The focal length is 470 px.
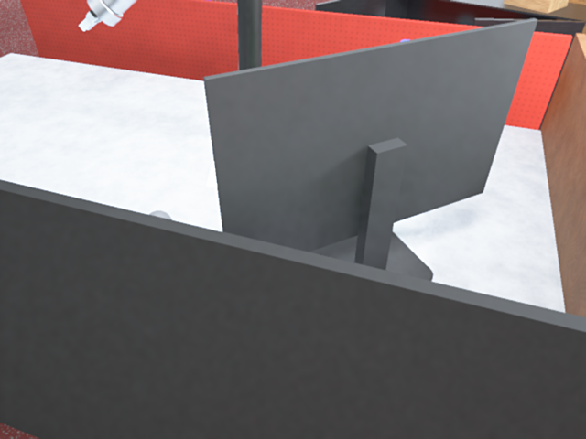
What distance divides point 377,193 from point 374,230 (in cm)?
8.0

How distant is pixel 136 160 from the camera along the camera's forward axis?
119.7cm

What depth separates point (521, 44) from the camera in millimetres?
725

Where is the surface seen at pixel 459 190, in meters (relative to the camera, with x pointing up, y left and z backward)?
(0.054, -0.312, -0.874)

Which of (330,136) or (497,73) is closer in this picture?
(330,136)

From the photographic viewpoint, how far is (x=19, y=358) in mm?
1009

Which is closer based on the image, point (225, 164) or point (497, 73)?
point (225, 164)

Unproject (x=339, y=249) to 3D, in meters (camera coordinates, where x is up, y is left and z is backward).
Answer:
(-0.059, -0.091, -0.920)

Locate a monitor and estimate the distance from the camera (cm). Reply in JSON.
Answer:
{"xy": [351, 135], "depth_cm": 67.7}

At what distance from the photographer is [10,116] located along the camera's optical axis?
139.0cm

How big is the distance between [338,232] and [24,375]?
0.813m

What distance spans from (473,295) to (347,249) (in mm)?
434

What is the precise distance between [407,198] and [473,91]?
203 mm

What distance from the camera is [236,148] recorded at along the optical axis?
23.70 inches

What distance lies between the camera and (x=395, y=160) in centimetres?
70.9

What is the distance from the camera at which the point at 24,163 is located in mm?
1187

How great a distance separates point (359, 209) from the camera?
778 millimetres

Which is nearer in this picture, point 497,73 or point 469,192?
point 497,73
